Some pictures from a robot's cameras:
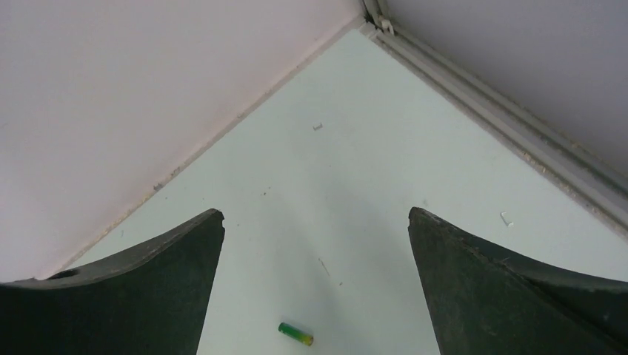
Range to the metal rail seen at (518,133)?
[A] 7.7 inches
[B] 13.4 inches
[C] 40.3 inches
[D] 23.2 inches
B
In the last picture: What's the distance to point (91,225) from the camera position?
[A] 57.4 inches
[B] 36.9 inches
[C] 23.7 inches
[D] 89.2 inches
C
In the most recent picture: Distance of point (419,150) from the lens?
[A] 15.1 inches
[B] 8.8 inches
A
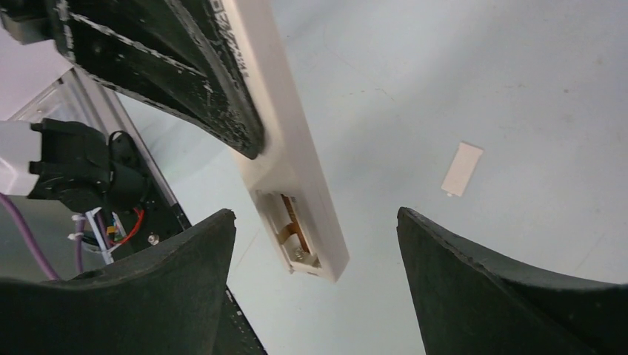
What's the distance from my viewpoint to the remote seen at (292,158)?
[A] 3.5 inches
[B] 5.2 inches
B
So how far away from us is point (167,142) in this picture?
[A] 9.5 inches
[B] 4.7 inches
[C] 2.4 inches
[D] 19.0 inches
D
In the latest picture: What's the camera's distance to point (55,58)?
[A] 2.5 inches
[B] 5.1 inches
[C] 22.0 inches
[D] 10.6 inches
C
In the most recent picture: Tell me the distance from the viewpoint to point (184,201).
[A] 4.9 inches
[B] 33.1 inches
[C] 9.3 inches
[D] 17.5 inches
D
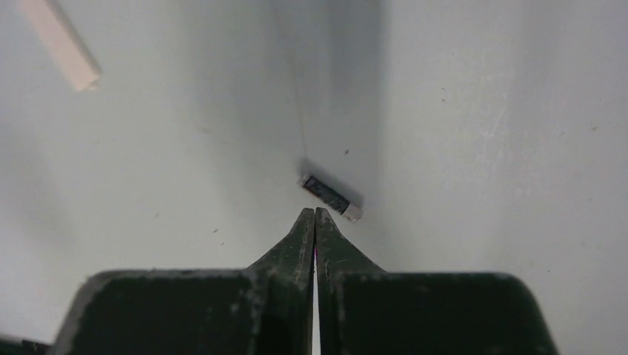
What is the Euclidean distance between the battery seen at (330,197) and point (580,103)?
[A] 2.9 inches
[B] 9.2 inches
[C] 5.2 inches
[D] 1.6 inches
C
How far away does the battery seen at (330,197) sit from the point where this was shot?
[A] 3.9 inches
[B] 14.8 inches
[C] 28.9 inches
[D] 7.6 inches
D
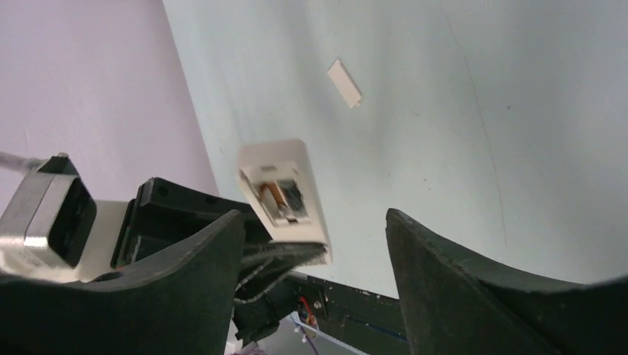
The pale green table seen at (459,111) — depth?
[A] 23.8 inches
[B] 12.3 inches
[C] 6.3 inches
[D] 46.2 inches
B
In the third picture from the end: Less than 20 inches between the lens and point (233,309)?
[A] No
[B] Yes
B
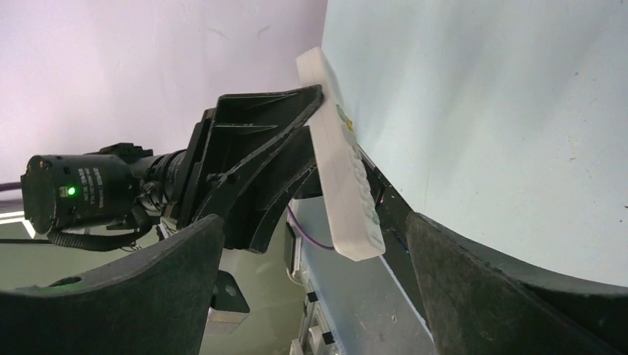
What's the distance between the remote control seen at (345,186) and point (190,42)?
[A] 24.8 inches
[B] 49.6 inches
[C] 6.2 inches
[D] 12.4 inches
A
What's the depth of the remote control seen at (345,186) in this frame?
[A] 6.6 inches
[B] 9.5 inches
A
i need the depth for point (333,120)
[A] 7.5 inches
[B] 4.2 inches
A
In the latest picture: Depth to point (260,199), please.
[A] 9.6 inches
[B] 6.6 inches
A
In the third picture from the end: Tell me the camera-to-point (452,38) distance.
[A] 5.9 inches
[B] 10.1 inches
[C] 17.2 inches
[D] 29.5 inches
A
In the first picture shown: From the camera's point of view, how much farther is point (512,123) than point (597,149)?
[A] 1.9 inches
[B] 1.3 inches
A
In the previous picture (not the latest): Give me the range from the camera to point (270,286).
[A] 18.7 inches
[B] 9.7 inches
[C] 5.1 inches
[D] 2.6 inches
B
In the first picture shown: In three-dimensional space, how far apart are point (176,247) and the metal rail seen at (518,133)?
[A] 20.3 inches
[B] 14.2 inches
B
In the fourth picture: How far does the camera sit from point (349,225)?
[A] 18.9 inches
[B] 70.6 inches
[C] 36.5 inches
A
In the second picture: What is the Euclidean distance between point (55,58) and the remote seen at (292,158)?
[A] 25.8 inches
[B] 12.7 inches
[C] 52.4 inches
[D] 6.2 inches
A
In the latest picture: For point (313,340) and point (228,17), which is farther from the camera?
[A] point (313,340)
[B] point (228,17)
A
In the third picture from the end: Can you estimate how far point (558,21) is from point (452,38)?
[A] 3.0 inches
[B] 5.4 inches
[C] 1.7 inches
C
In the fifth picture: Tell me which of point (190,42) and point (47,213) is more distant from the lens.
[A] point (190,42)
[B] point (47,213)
A
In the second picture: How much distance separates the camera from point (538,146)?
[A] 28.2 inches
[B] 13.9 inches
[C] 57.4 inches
B
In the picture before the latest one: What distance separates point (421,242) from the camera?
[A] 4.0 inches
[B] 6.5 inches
A
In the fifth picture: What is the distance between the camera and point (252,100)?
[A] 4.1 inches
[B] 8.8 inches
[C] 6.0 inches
B
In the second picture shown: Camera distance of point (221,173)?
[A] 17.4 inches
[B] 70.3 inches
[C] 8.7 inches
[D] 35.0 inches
A
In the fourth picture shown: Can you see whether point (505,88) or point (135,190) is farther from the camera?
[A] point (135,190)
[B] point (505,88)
A
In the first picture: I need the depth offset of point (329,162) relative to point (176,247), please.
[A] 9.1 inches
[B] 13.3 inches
B
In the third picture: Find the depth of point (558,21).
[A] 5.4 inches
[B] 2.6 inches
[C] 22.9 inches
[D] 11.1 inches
A
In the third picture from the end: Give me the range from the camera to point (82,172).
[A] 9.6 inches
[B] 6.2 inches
A
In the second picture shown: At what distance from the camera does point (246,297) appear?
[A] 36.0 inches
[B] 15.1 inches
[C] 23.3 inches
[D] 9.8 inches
B
